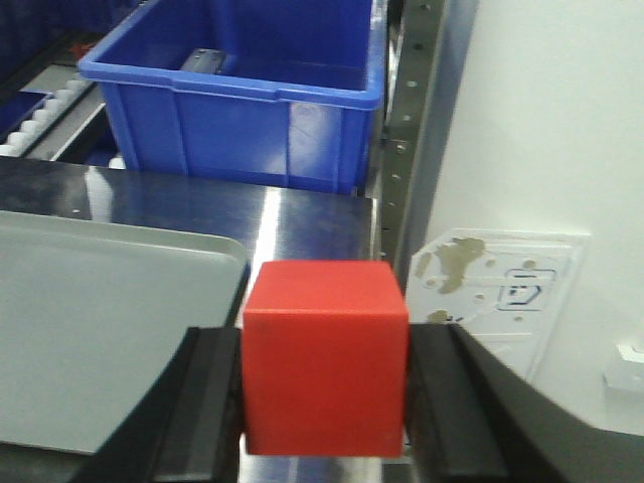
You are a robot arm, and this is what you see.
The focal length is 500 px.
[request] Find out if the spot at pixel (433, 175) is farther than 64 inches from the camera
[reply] no
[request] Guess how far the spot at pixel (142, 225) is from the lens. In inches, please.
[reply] 21.5
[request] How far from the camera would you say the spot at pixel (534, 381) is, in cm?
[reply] 108.2
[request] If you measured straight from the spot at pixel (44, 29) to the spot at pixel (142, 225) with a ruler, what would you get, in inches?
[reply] 26.0
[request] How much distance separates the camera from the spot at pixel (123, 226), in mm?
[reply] 505
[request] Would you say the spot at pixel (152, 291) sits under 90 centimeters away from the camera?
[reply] yes
